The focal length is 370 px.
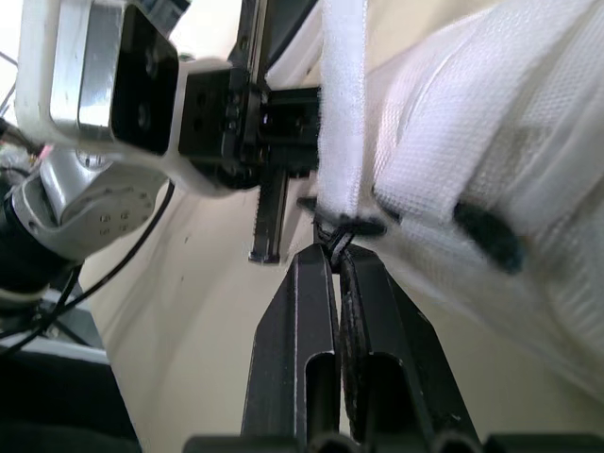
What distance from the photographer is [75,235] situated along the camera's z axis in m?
0.219

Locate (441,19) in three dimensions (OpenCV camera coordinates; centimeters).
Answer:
(6.5, -10.0, 17.2)

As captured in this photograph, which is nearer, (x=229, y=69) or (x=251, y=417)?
(x=251, y=417)

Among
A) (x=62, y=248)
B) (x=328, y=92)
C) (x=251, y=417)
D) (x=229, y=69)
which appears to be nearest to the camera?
(x=251, y=417)

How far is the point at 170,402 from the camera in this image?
19.0 centimetres

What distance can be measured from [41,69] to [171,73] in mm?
45

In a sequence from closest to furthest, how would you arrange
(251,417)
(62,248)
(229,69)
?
1. (251,417)
2. (229,69)
3. (62,248)

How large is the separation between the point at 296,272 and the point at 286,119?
0.085 m

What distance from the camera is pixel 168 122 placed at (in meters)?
0.139

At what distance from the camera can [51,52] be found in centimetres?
10.1

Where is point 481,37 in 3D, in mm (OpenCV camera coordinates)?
(35, -38, 71)

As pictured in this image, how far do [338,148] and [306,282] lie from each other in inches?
1.18

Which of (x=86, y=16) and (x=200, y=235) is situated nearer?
(x=86, y=16)

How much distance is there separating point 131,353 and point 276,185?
157mm

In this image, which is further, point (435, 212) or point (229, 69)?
point (229, 69)

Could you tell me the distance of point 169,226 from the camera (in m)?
0.276

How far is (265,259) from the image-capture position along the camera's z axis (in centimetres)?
16.9

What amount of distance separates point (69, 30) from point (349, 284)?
103 mm

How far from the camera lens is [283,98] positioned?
14.9 cm

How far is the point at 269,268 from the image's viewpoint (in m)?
0.173

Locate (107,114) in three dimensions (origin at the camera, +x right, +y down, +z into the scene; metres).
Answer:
(-0.054, -0.032, 0.101)

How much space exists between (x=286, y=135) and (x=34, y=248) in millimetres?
173

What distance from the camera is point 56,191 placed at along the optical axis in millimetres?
206
